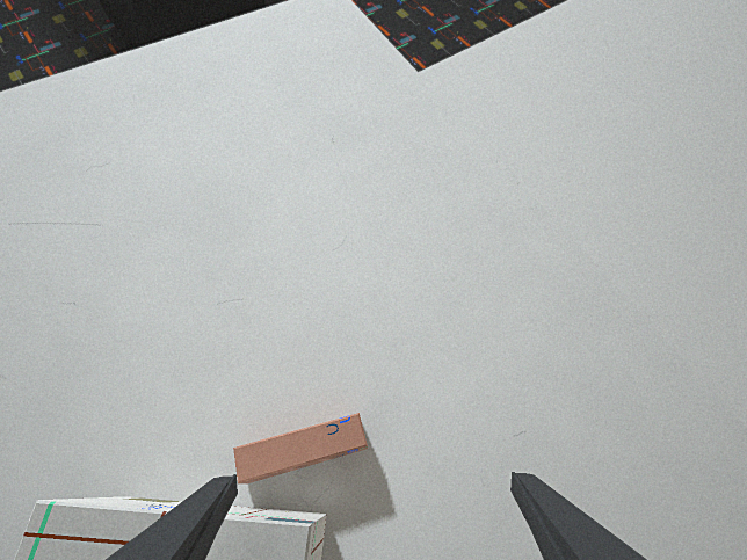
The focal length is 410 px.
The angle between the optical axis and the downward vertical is 27 degrees.
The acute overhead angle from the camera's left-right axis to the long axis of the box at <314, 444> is 15 degrees.
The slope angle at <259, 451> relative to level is 0 degrees.
